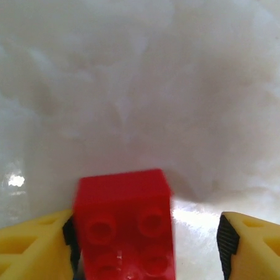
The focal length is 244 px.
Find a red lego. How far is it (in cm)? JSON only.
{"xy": [124, 221], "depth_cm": 7.8}
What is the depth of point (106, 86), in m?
0.084
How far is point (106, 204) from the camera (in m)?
0.077
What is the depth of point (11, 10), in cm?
7.4
